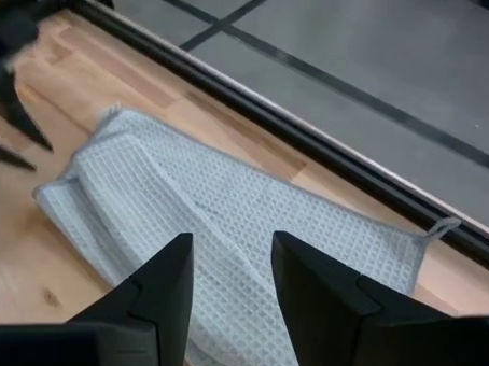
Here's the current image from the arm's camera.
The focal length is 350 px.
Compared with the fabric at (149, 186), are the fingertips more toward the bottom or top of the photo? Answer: Bottom.
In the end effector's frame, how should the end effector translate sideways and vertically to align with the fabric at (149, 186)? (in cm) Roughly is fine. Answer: 7 cm left; 6 cm down.
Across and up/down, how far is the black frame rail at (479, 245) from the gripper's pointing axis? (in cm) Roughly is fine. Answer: 23 cm right; 9 cm down.
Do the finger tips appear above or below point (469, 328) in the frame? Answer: Above.
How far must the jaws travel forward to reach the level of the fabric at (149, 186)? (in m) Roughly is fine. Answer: Roughly 0.23 m.
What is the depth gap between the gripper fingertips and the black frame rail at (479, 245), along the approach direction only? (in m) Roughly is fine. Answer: Roughly 0.17 m.
